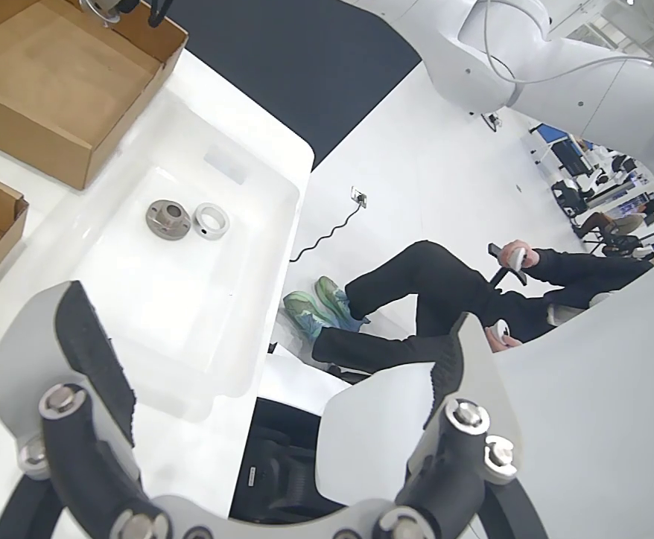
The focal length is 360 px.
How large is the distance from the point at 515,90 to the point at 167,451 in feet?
1.717

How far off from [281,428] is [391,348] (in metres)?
0.467

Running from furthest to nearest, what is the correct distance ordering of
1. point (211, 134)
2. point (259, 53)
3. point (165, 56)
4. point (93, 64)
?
1. point (259, 53)
2. point (165, 56)
3. point (93, 64)
4. point (211, 134)

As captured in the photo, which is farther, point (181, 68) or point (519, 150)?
point (519, 150)

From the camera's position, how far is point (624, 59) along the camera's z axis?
0.375m

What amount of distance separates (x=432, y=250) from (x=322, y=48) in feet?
2.407

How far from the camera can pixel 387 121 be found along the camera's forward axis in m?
3.236

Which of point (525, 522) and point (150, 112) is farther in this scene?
point (150, 112)

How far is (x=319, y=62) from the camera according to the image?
3.589 ft

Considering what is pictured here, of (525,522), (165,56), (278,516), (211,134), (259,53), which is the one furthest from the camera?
(259,53)

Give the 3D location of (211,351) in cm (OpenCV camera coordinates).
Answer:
(-13.3, 9.6, 39.7)

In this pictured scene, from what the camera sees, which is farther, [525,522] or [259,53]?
[259,53]

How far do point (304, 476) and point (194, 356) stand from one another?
0.599m

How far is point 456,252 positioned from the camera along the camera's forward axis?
9.579 ft

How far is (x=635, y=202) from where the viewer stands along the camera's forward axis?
5.601 m

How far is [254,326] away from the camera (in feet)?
1.271

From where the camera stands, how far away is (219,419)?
365 millimetres

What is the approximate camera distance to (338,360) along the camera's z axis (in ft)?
4.034

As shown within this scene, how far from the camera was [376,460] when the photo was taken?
396 mm

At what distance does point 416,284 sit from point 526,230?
3726 millimetres

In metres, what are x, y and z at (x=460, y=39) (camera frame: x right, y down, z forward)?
(0.140, -0.241, 0.405)

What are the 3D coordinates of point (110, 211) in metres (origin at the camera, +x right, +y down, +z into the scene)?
(-0.254, -0.070, 0.390)

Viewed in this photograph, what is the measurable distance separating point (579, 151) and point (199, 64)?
7605 mm
